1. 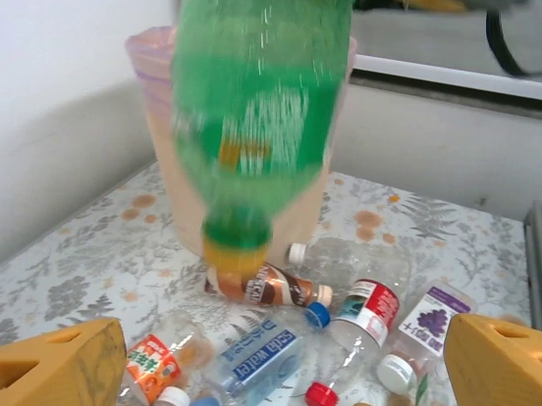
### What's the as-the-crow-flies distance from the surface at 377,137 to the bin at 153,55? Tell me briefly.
58.6 cm or so.

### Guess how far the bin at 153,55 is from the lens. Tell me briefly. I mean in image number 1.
40.7 cm or so.

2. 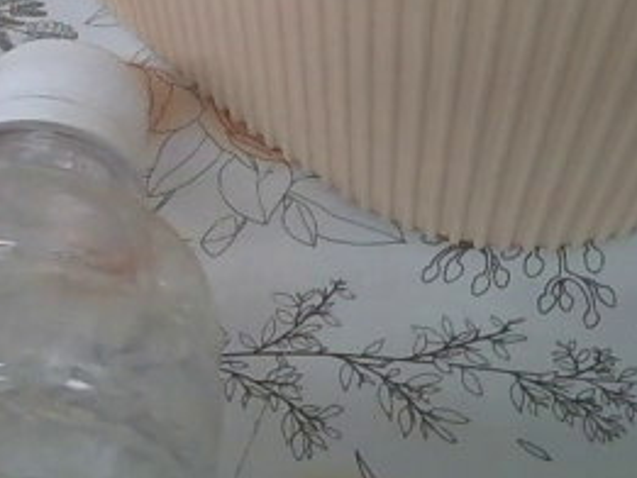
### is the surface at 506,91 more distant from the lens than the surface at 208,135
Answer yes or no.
no

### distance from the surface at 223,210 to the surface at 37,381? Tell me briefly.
Just about 8.4 cm.

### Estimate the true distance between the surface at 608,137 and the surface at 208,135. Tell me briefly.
Best guess: 8.5 cm.

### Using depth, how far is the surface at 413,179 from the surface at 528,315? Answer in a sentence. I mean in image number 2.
I get 3.3 cm.

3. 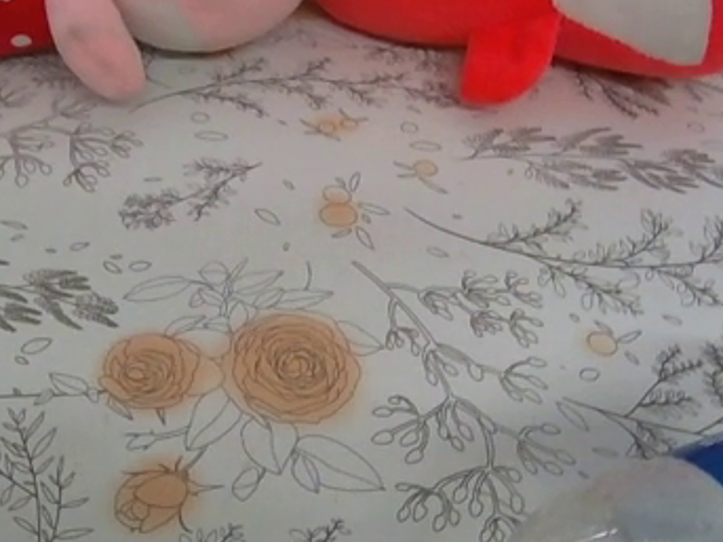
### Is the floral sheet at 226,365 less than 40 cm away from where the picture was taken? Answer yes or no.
yes

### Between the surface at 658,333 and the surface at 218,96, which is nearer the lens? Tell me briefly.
Closer: the surface at 658,333

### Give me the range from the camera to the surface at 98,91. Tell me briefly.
Roughly 28.8 cm from the viewpoint.

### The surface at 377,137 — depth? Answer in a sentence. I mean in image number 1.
The camera is 86.5 cm from the surface at 377,137.

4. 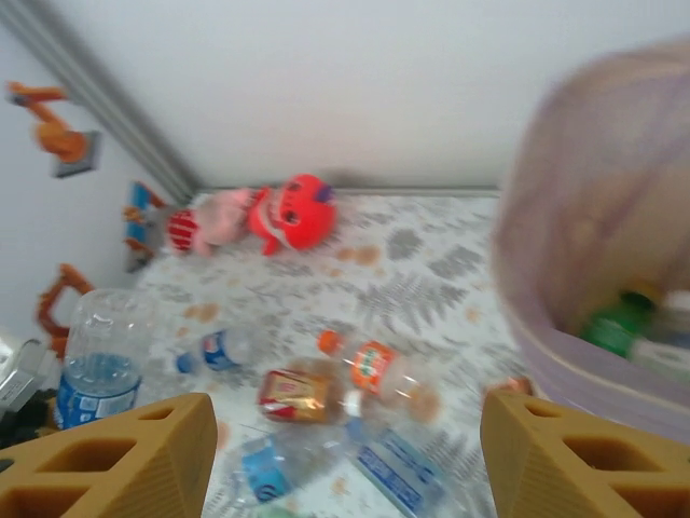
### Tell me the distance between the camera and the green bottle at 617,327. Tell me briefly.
Estimated at 40.4 cm.

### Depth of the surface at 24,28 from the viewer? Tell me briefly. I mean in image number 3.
Around 28.9 cm.

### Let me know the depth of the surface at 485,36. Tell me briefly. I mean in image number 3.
Estimated at 32.7 cm.

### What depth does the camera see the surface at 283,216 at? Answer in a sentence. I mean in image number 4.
It's 67.5 cm away.

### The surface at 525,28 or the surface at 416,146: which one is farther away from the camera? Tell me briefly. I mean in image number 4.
Probably the surface at 416,146.

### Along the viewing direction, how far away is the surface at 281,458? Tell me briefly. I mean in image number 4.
Approximately 46.1 cm.

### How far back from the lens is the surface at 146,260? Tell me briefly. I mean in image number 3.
Close to 26.0 cm.

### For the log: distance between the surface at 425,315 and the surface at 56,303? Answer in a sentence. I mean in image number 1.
It's about 47.5 cm.

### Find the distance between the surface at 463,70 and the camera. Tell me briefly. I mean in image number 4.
54.8 cm, roughly.

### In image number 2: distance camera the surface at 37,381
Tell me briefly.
Somewhere near 11.7 cm.

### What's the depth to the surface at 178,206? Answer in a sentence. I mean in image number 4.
I'd say 101.8 cm.

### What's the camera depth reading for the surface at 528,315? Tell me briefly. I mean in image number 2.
About 18.5 cm from the camera.

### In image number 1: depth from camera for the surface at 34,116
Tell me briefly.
Depth: 60.0 cm.

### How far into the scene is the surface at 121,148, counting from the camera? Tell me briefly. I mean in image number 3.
Roughly 29.3 cm from the viewpoint.

